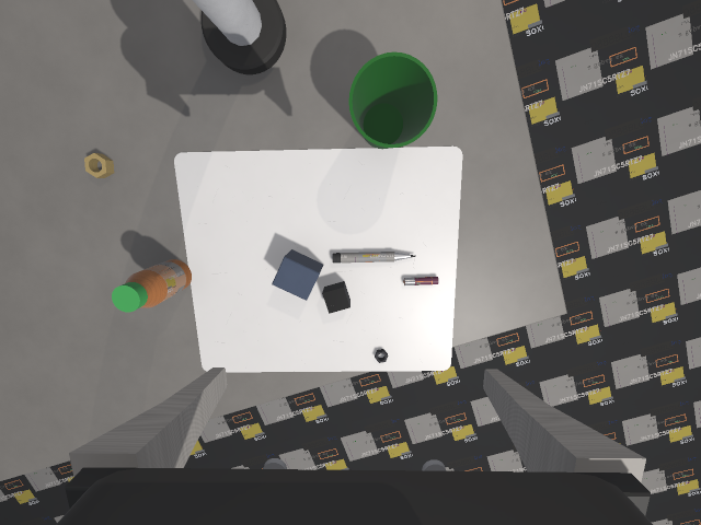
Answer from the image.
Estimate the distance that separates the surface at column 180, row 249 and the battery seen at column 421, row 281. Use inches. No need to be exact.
Around 13 inches, point to point.

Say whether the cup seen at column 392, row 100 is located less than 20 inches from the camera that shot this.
Yes.

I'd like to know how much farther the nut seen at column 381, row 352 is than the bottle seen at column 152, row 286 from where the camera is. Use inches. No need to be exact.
About 3 inches.

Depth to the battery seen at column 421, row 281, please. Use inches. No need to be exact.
I'd say 17 inches.

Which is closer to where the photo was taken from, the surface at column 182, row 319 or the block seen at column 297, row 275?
The block seen at column 297, row 275 is closer to the camera.

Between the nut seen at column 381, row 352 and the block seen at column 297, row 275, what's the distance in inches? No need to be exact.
It's about 7 inches.

